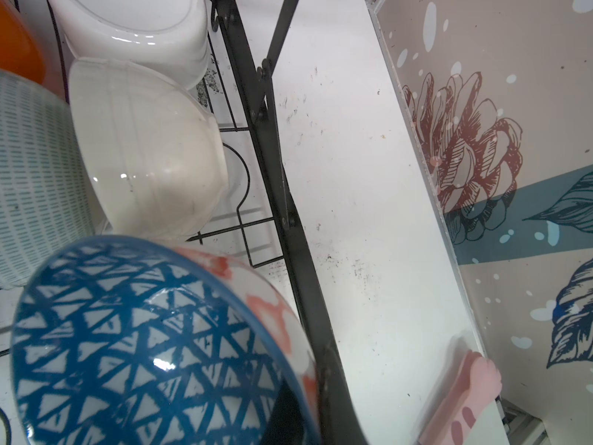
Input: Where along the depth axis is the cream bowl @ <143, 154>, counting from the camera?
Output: 130 mm
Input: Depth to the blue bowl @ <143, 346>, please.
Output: 124 mm
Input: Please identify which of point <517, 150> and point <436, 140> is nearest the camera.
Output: point <517, 150>
